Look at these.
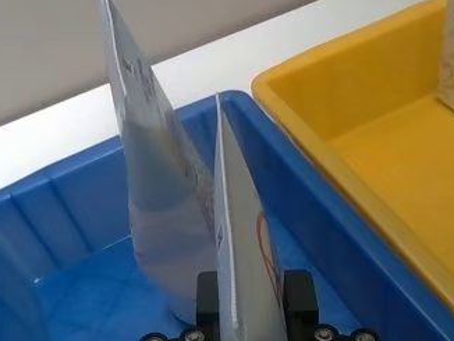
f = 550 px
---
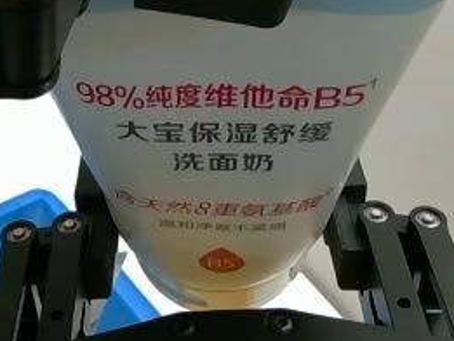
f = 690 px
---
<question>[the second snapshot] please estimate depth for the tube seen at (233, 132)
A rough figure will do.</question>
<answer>It's roughly 120 mm from the lens.</answer>
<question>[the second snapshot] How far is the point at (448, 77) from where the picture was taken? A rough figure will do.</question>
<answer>I'd estimate 468 mm.</answer>
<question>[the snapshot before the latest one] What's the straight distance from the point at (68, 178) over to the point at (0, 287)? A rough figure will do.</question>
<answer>I'd say 71 mm.</answer>
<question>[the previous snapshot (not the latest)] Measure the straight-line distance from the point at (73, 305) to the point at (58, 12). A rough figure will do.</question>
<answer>approx 257 mm</answer>
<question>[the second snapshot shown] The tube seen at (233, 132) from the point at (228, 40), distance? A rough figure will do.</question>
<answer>24 mm</answer>
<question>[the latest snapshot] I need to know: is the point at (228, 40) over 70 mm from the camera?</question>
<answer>Yep</answer>
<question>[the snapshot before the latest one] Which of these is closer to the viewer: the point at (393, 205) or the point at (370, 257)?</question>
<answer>The point at (370, 257).</answer>
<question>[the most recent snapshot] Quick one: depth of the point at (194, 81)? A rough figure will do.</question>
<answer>108 mm, roughly.</answer>
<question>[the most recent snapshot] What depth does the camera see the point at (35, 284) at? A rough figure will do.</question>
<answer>150 mm from the camera.</answer>
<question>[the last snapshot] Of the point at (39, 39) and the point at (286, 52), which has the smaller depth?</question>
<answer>The point at (39, 39), I think.</answer>
